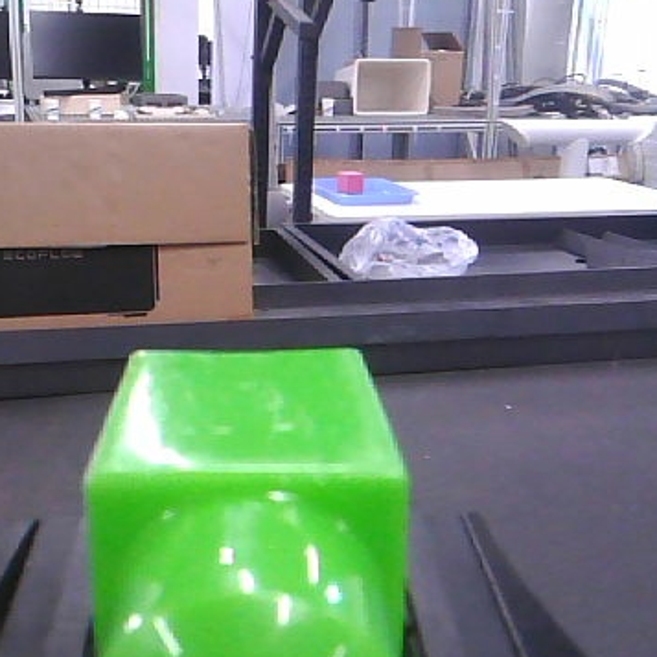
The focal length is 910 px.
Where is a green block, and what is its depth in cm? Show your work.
Location: (249, 433)
Opposite edges: (91, 573), (407, 573)
Apparent size = 407 − 91 = 316 px
Actual size ≈ 3.0 cm
Distance = focal length × actual size / apparent size = 910 × 3.0 / 316 = 8.6 cm
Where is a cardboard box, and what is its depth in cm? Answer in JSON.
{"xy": [24, 192], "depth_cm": 92.3}
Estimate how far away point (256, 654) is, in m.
0.075
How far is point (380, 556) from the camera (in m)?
0.086
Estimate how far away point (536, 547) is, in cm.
68.4
